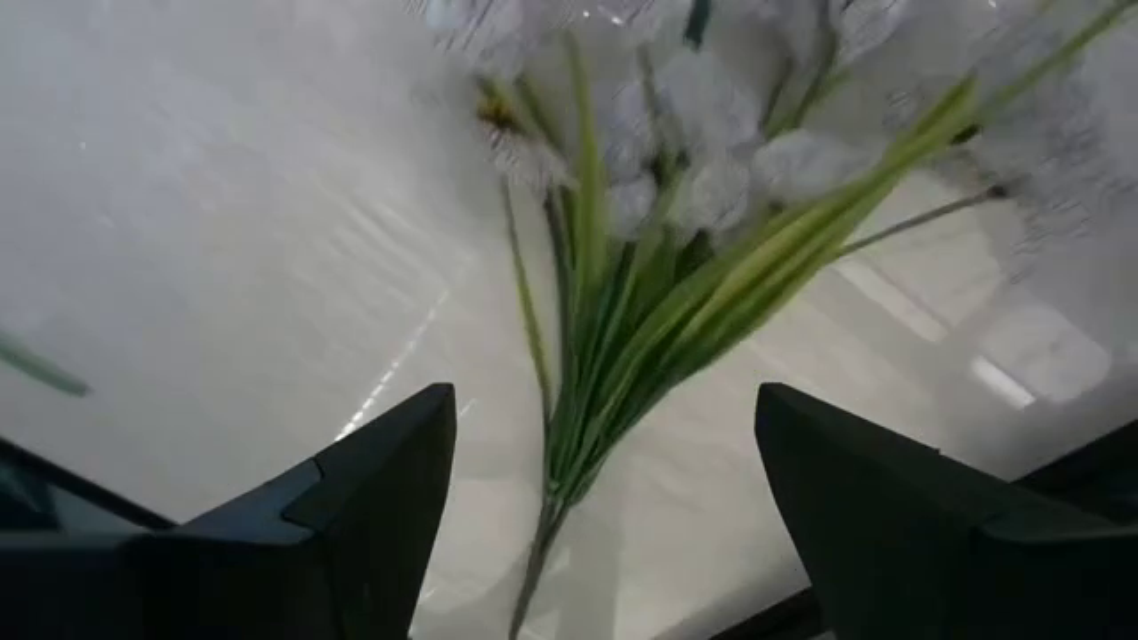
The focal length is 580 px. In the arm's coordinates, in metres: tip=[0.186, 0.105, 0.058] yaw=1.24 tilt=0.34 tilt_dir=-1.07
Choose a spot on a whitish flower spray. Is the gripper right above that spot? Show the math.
Whitish flower spray: at (713, 196)
Where the gripper would land: (652, 273)
Error right in the picture ≈ 0.013 m
Error up in the picture ≈ 0.021 m
Picture right, in the arm's axes = (cos(yaw), sin(yaw)) = (cos(1.24), sin(1.24)) = (0.325, 0.946)
Picture up, in the arm's axes = (-sin(yaw), cos(yaw)) = (-0.946, 0.325)
Move = error right × picture right + error up × picture up = 0.013 × (0.325, 0.946) + 0.021 × (-0.946, 0.325) = (-0.016, 0.019) m
Target = tip + move = (0.186, 0.105) + (-0.016, 0.019) = (0.170, 0.124) m
Distance to move = √((-0.016)² + 0.019²) = 0.025 m
Lined up (within 0.02 m)? 0.025 ≥ 0.02, so no
